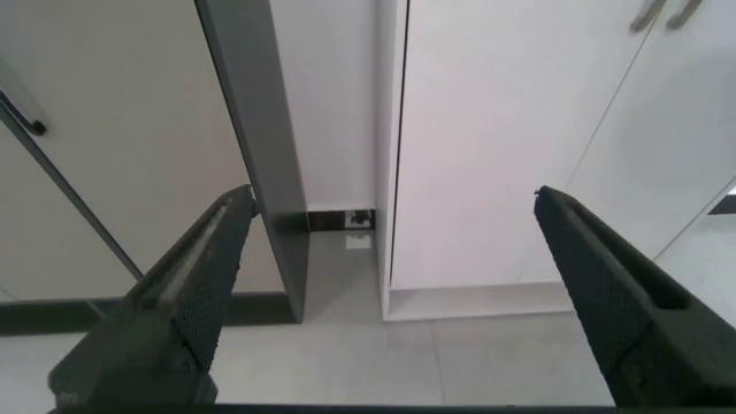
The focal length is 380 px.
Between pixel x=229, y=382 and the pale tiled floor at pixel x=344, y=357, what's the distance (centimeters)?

23.5 cm.

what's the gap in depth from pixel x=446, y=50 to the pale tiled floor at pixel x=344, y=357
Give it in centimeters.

38.3 cm.

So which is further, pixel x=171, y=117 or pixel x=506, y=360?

Pixel x=506, y=360.

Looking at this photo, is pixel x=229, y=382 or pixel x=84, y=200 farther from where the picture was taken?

Pixel x=229, y=382.

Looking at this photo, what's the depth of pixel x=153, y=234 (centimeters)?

60.3 cm.

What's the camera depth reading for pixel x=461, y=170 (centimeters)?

53.3 cm.

